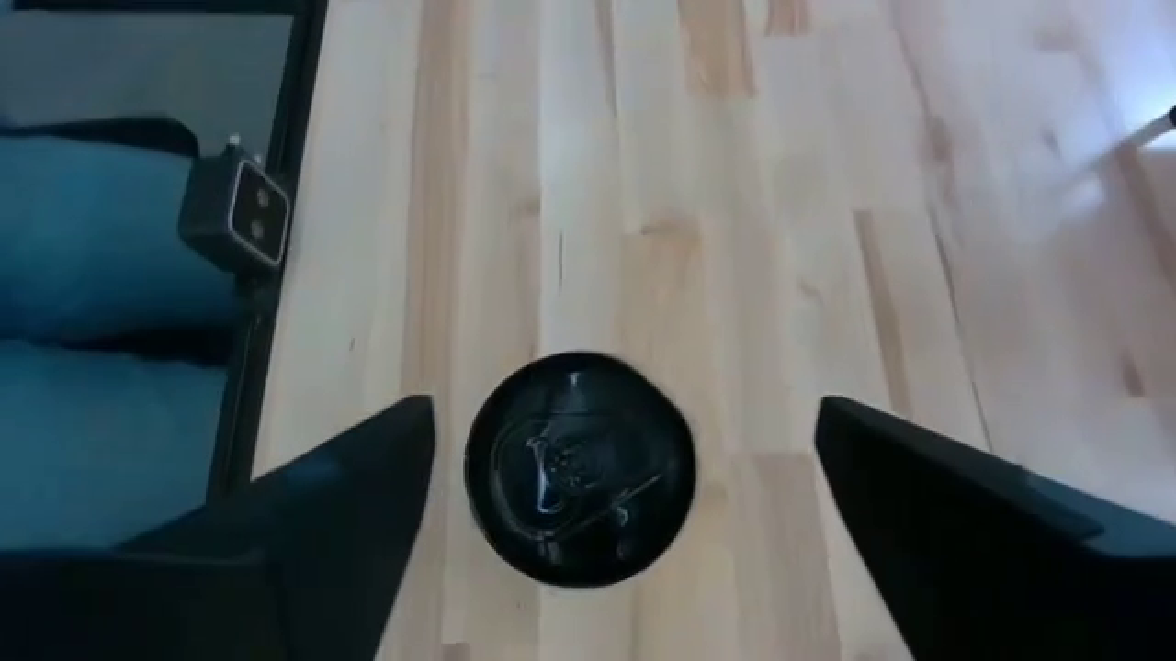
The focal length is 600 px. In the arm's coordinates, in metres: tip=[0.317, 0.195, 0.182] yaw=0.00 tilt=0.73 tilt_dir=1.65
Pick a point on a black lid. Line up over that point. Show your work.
Black lid: at (577, 448)
Spot straight below the gripper: (640, 459)
Error right in the picture: about -0.015 m
Error up in the picture: about 0.003 m
Picture right, in the arm's axes = (cos(yaw), sin(yaw)) = (cos(0.00), sin(0.00)) = (1.000, 0.000)
Picture up, in the arm's axes = (-sin(yaw), cos(yaw)) = (0.000, 1.000)
Move = error right * picture right + error up * picture up = -0.015 * (1.000, 0.000) + 0.003 * (0.000, 1.000) = (-0.015, 0.003) m
Target = tip + move = (0.317, 0.195) + (-0.015, 0.003) = (0.302, 0.198) m
Length of the move = sqrt((-0.015)^2 + 0.003^2) = 0.015 m
Lined up already (within 0.02 m)? 0.015 < 0.02, so yes
